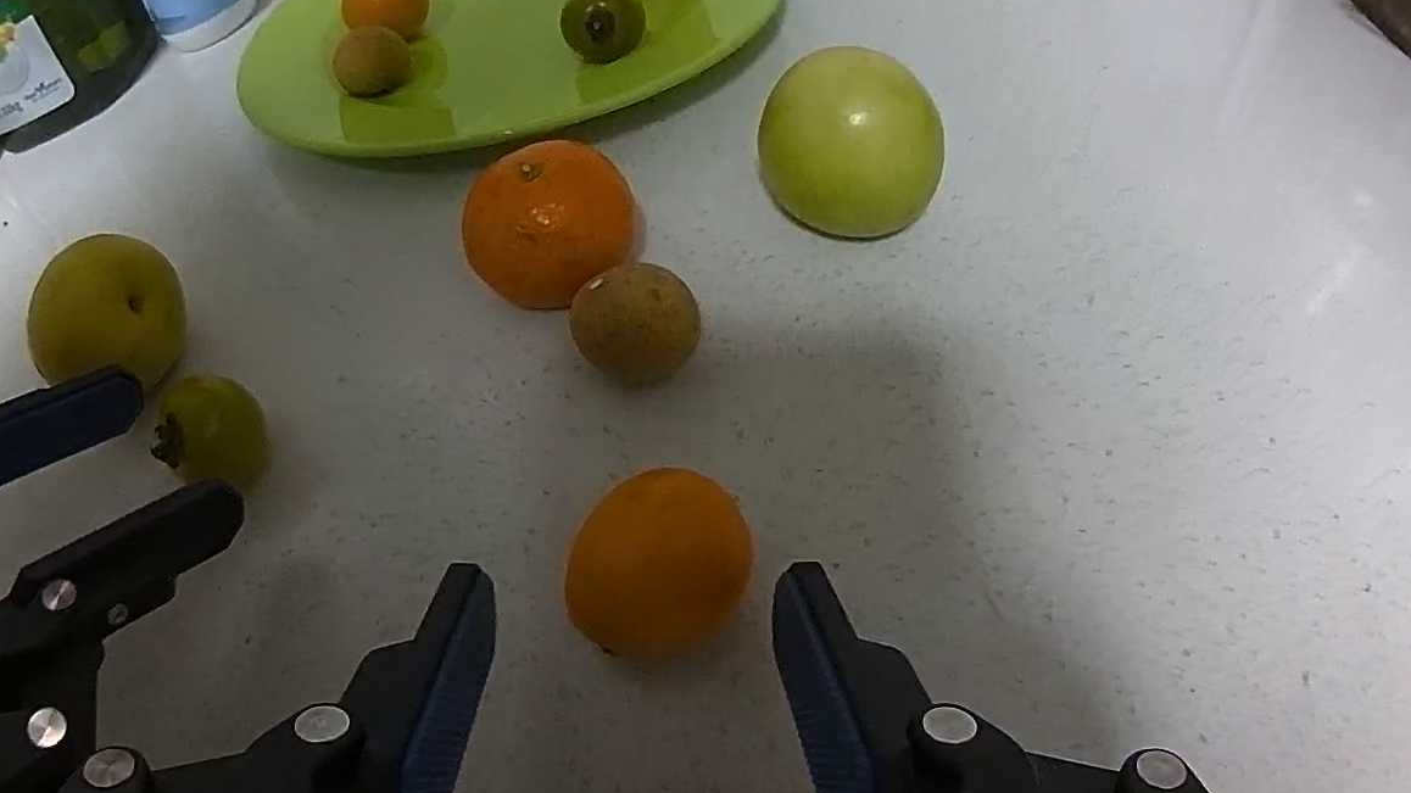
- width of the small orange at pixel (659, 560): 3.0cm.
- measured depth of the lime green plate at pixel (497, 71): 24.9cm.
